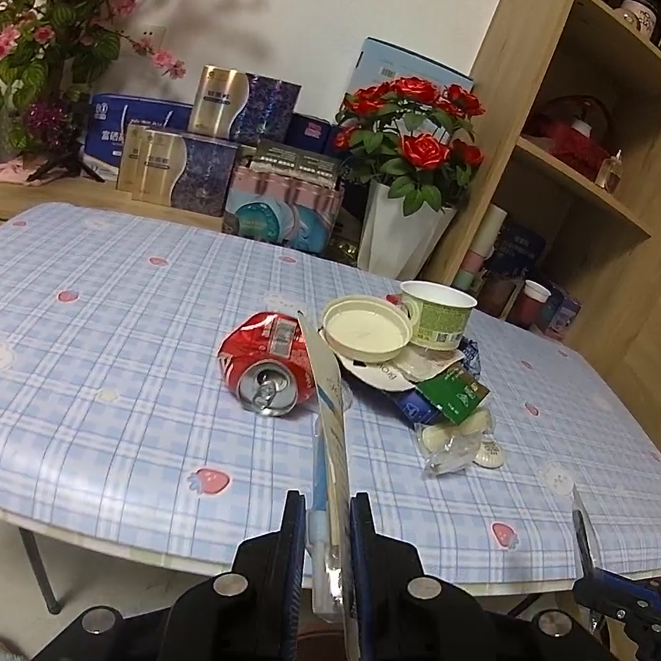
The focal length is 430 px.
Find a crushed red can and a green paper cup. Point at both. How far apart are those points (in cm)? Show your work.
Crushed red can: pixel (265, 361), depth: about 34.7 cm
Green paper cup: pixel (437, 312), depth: about 42.9 cm
Difference in the image plane: about 17.3 cm
Depth difference = 42.9 - 34.7 = 8.2 cm
Total distance = sqrt(difference in the image plane^2 + depth difference^2) = sqrt(17.3^2 + 8.2^2) = 19.1 cm
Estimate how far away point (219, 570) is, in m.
0.277
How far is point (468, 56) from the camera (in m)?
0.809
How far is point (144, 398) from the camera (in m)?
0.344
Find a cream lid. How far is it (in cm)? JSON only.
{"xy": [367, 326], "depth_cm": 45.2}
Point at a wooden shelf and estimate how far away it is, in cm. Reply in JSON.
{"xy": [638, 210], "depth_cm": 75.6}
